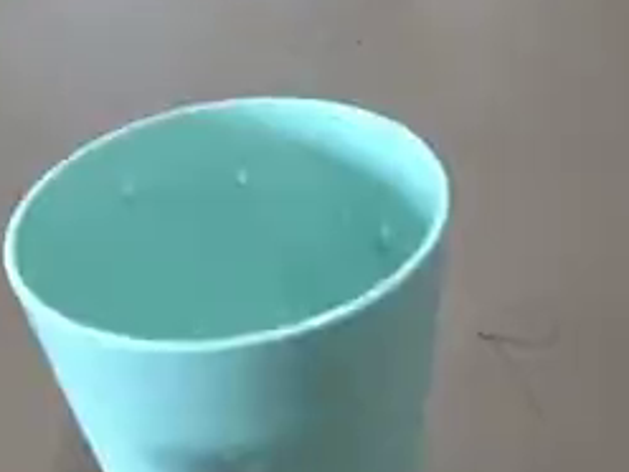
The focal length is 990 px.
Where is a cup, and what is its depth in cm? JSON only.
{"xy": [239, 351], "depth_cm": 14.0}
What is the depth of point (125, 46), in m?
0.438
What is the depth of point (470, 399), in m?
0.239
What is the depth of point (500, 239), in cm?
29.5
